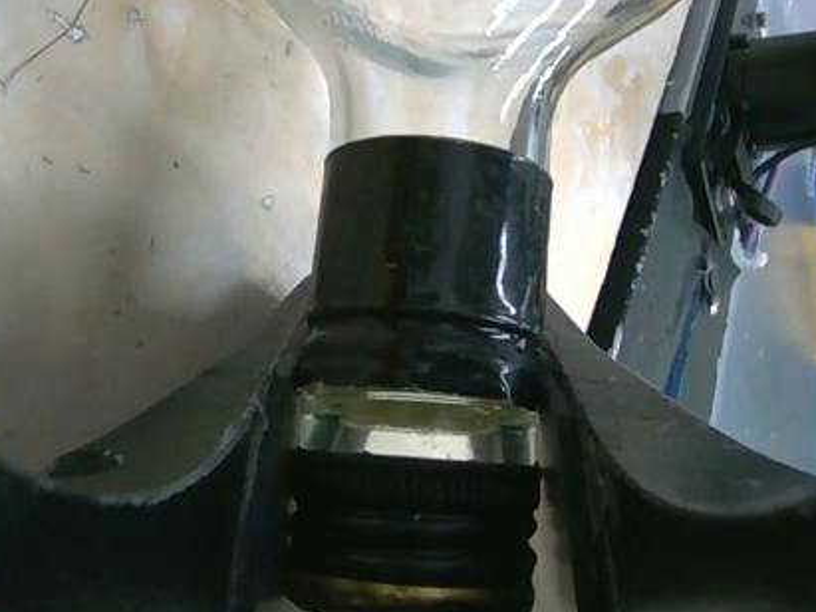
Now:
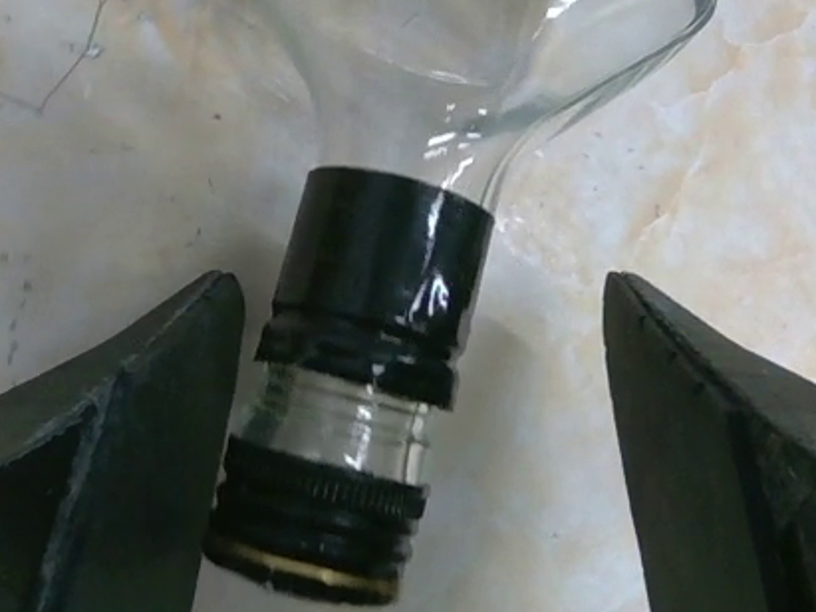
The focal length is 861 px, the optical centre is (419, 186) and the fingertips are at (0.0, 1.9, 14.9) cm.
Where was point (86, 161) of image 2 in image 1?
[36, 172]
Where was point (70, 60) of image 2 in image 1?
[49, 33]
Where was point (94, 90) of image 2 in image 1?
[66, 83]
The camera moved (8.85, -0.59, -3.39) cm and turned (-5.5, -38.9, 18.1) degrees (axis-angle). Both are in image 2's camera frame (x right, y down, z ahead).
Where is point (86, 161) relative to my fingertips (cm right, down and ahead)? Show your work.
Same point in image 1: (36, 172)
Lens distortion: small
Without the rotation = (36, 172) rotated by (5.5, 38.9, -18.1) degrees = (640, 112)
Shift in x = 640 - 86 = 554 px
Pixels from centre = 640 - 419 = 221 px
Depth = (focal length * move right - pixels from centre * move ahead) / shift = (861 * 8.85 - 221 * (-3.39)) / 554 = (7619.85 - (-749.19)) / 554 = 8369.04 / 554 = 15.1 cm
Right of the camera = (x - centre x) * depth / focal length = (86 - 419) * 15.1 / 861 = -5.8 cm
Down from the camera = (y - centre y) * depth / focal length = (161 - 186) * 15.1 / 861 = -0.4 cm
From the fingertips = (right, down, depth) - fingertips = (-5.8, -0.4, 15.1) - (0.0, 1.9, 14.9) = (-5.8, -2.3, 0.2) cm
Would closing now pinch that exact spot? no
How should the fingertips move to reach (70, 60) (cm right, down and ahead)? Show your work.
Same point in image 1: (49, 33)
Lens distortion: small
Without the rotation = (49, 33) rotated by (5.5, 38.9, -18.1) degrees = (608, -17)
Shift in x = 608 - 70 = 538 px
Pixels from centre = 608 - 419 = 189 px
Depth = (focal length * move right - pixels from centre * move ahead) / shift = (861 * 8.85 - 189 * (-3.39)) / 538 = (7619.85 - (-640.71)) / 538 = 8260.56 / 538 = 15.4 cm
Right of the camera = (x - centre x) * depth / focal length = (70 - 419) * 15.4 / 861 = -6.2 cm
Down from the camera = (y - centre y) * depth / focal length = (60 - 186) * 15.4 / 861 = -2.3 cm
From the fingertips = (right, down, depth) - fingertips = (-6.2, -2.3, 15.4) - (0.0, 1.9, 14.9) = (-6.2, -4.2, 0.5) cm
Would closing now pinch that exact spot? no
